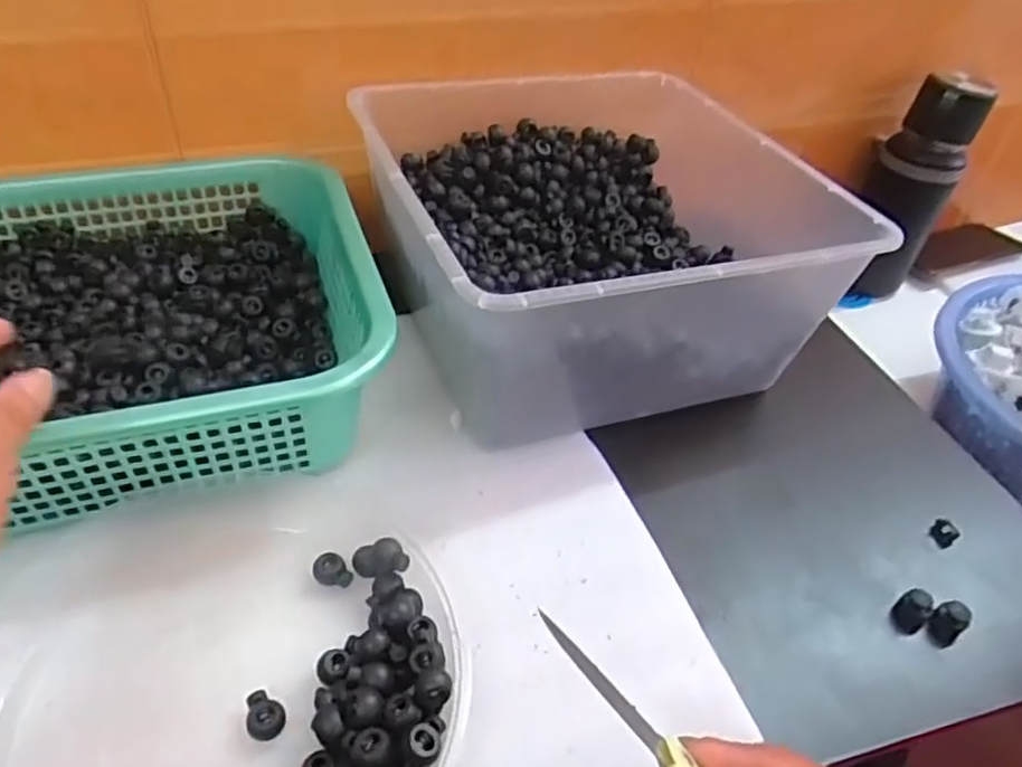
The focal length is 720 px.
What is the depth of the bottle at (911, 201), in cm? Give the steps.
Edge pixels: (960, 71), (842, 308)
Real size ≈ 27.3 cm
Size in pixels = √((960 − 842)² + (308 − 71)²) = 265 px
Distance from the camera = focal length × real size ÷ size in pixels = 720 × 27.3 ÷ 265 = 74.2 cm
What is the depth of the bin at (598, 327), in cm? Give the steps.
Edge pixels: (391, 237), (903, 237)
Real size ≈ 38.7 cm
Size in pixels = 903 − 391 = 512 px
Distance from the camera = focal length × real size ÷ size in pixels = 720 × 38.7 ÷ 512 = 54.4 cm
